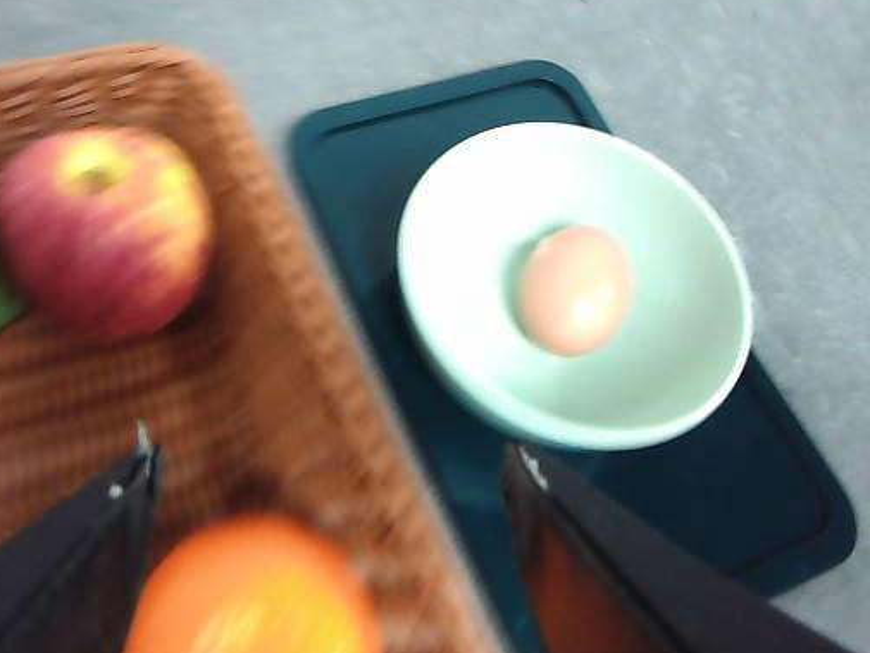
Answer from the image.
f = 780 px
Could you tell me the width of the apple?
roughly 7.1 cm
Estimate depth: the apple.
roughly 25.5 cm
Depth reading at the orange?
roughly 21.9 cm
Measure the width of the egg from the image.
roughly 4.9 cm
